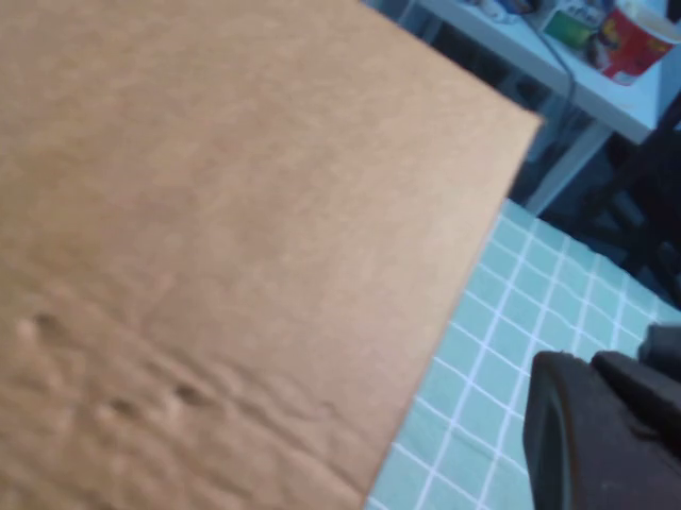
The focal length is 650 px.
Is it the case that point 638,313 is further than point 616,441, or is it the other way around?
point 638,313

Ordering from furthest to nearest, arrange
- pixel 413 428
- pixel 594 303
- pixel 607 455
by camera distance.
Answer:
pixel 594 303 → pixel 413 428 → pixel 607 455

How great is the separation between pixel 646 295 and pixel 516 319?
0.663 ft

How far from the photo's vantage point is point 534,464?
11.2 centimetres

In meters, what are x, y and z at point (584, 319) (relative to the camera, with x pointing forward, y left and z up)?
(0.647, -0.240, -0.058)

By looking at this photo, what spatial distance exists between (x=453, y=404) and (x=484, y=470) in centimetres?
5.4

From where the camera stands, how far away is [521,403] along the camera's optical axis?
0.543 meters

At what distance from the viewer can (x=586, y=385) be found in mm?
100

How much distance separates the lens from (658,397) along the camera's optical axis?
0.316 feet

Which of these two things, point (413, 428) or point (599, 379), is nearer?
point (599, 379)

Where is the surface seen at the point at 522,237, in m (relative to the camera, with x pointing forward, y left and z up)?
(0.693, -0.192, 0.026)

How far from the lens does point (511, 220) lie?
70.4cm

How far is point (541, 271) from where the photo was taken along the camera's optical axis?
2.190 feet

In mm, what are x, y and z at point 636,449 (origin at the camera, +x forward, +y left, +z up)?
(83, -37, -24)

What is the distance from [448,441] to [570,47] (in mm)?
672

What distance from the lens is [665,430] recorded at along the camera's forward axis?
3.50 inches

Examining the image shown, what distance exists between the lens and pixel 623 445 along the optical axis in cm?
8.4

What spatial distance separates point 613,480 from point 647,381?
0.031 m

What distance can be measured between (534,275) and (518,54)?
14.63 inches

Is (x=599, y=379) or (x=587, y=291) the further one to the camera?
(x=587, y=291)

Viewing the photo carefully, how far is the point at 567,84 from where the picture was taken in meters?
0.876

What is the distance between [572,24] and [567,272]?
418 millimetres

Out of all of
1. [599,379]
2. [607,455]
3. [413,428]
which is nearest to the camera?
[607,455]
